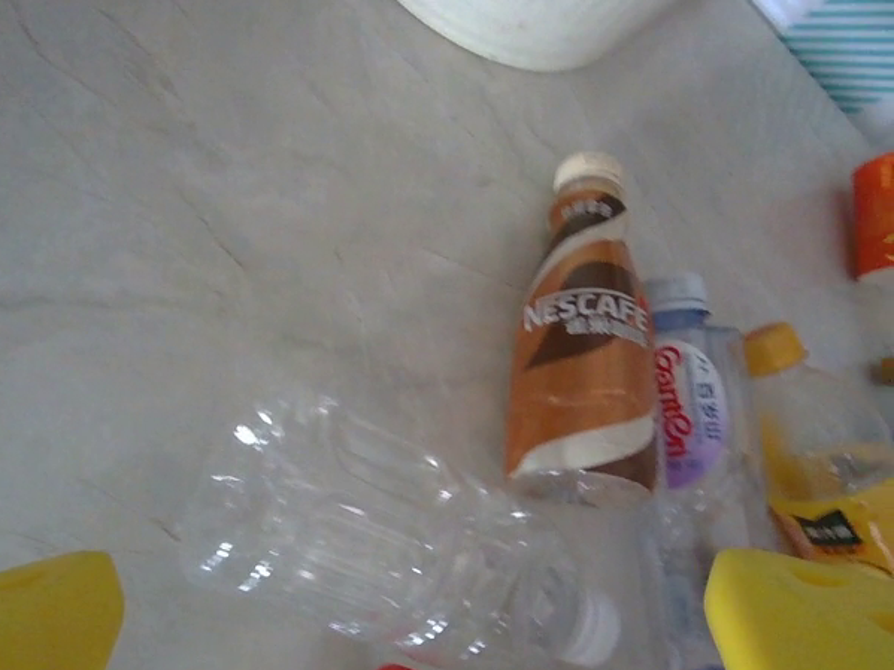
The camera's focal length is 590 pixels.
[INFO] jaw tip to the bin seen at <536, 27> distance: 27.1 cm
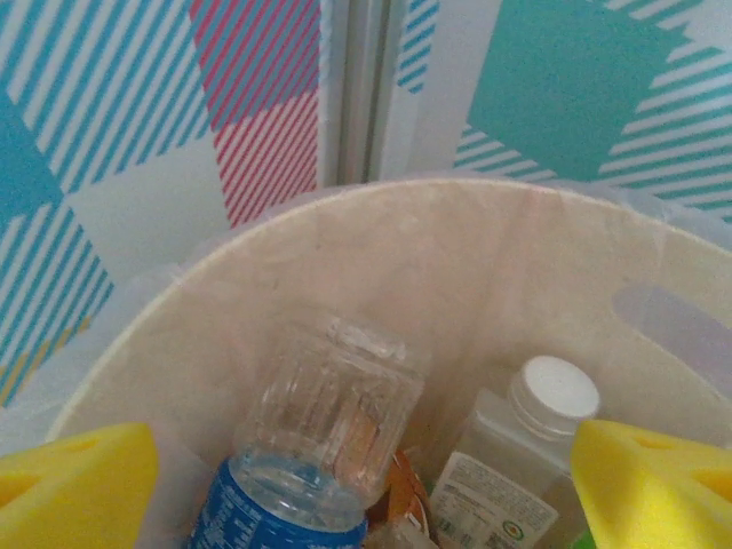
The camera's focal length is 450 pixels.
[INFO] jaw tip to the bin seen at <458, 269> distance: 12.7 cm
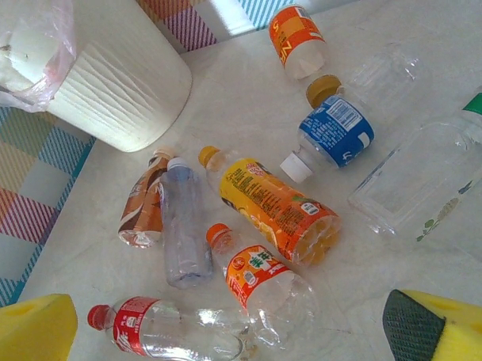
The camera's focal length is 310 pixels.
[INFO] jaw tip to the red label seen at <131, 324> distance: 28.3 cm
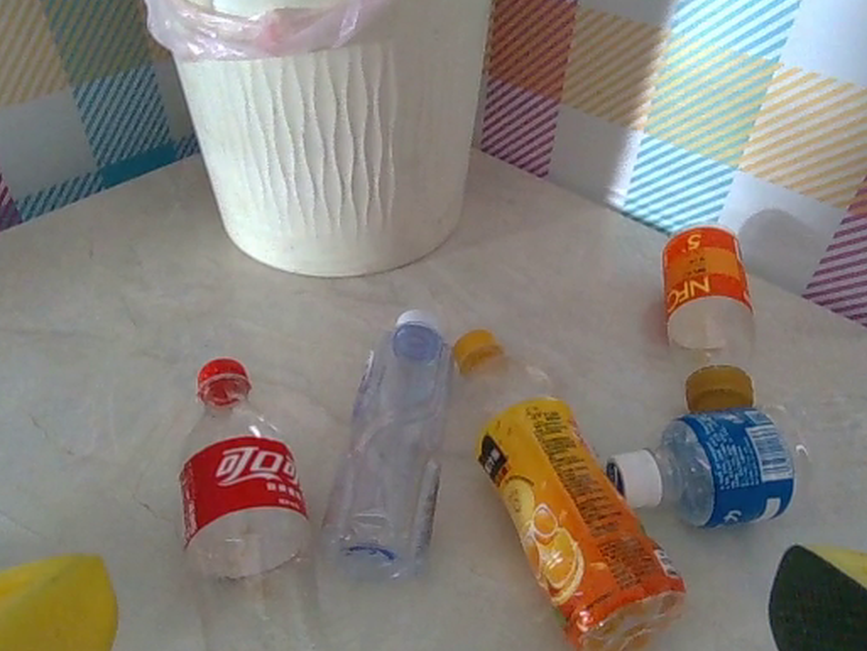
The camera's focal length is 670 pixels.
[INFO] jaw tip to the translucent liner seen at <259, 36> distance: 38.2 cm
